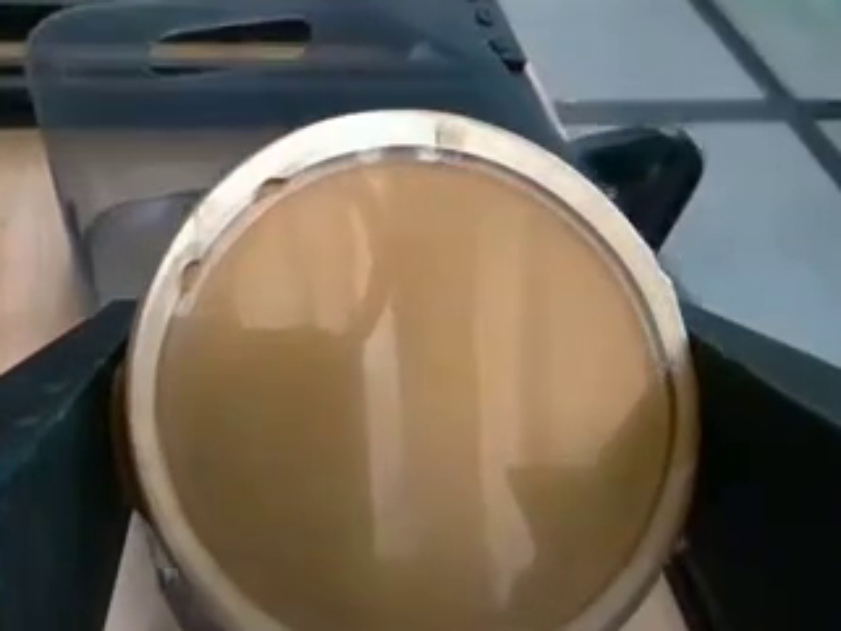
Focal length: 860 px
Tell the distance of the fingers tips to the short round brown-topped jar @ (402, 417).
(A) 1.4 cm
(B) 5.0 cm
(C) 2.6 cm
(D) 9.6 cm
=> (C) 2.6 cm
